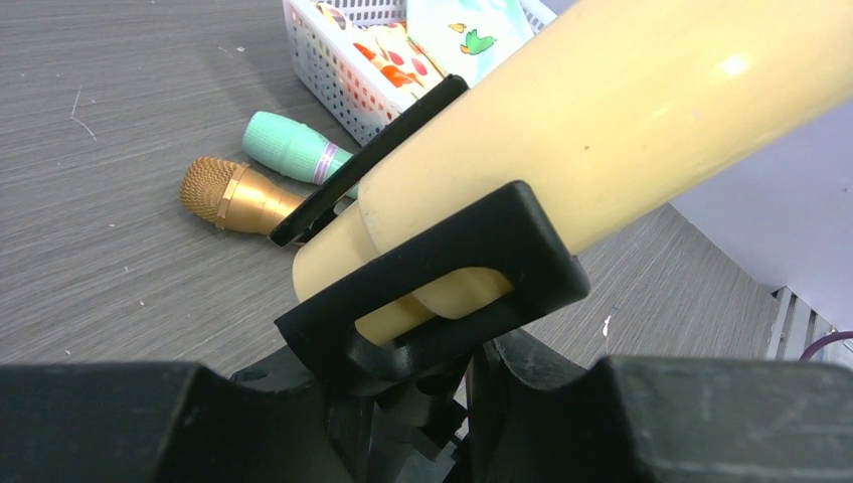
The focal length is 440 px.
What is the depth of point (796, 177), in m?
0.517
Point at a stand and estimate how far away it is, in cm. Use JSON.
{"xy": [442, 281], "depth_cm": 6.7}
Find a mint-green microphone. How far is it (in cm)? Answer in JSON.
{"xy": [288, 148], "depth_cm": 33.6}
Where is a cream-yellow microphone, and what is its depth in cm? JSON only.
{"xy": [604, 130], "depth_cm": 6.1}
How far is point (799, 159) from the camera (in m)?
0.508
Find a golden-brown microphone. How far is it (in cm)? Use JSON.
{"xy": [230, 194], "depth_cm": 28.4}
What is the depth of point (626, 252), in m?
0.488
